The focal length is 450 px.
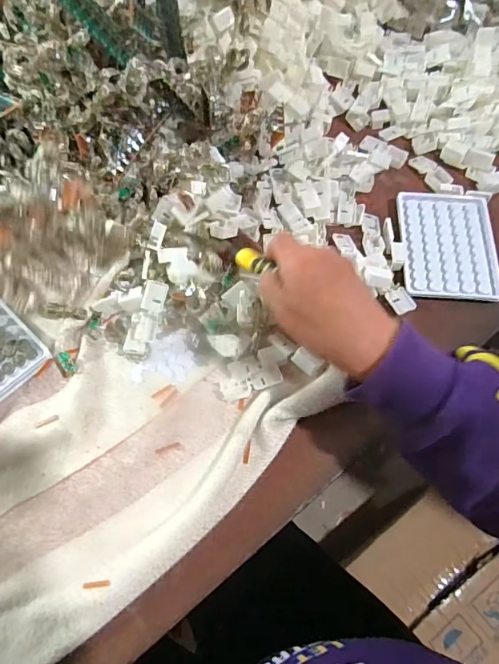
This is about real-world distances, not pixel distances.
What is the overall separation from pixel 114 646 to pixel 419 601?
28.35 inches

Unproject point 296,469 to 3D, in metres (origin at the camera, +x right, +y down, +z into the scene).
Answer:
(0.039, 0.121, 0.383)

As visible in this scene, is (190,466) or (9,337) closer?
(190,466)

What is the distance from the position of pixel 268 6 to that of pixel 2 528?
2.129 ft

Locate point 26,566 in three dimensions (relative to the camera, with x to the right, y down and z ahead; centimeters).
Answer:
(-18.0, 18.9, 33.8)

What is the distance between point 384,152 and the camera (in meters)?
0.566

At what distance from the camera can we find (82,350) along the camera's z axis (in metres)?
0.424

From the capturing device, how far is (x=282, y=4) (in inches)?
24.18

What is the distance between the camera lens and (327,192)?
527 mm

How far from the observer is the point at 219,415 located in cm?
39.8

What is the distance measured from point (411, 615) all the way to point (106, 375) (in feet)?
2.554

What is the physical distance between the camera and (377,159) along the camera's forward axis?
0.556 metres

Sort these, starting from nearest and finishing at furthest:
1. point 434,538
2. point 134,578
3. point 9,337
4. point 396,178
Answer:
point 134,578 → point 9,337 → point 396,178 → point 434,538

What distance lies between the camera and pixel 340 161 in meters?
0.556

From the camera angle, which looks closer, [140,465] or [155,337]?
[140,465]

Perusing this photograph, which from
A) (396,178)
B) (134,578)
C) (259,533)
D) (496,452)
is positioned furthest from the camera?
(396,178)

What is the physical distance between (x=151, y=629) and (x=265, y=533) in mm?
113

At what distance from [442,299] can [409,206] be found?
0.385 feet

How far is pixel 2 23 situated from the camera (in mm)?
477

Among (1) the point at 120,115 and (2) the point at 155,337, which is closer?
(2) the point at 155,337

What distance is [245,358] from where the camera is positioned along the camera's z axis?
0.423 m

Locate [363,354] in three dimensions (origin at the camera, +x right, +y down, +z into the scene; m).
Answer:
(0.074, 0.018, 0.307)

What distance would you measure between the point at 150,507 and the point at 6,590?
12.6 centimetres
